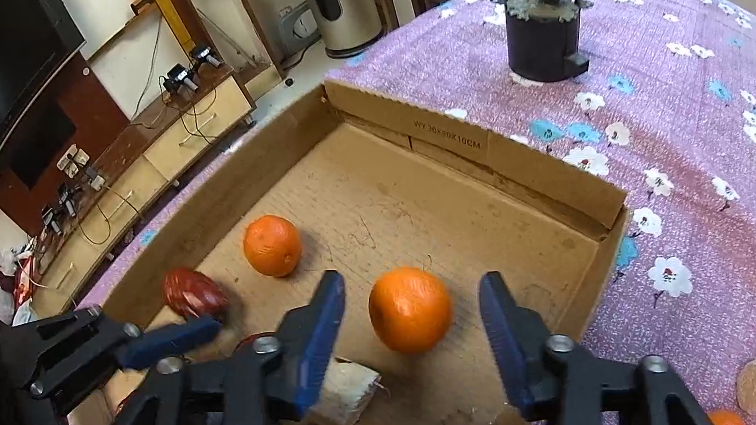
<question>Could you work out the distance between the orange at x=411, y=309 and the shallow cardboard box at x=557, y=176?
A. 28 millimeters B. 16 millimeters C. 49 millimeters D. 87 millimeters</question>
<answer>D. 87 millimeters</answer>
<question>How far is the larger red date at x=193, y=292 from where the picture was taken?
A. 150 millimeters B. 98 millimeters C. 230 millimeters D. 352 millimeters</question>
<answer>A. 150 millimeters</answer>
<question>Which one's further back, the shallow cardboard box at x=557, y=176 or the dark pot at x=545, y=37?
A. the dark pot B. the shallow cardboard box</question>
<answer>A. the dark pot</answer>
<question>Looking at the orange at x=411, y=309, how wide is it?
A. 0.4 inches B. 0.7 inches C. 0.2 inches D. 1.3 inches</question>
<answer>D. 1.3 inches</answer>
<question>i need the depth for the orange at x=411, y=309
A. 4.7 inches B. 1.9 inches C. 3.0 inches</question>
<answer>A. 4.7 inches</answer>
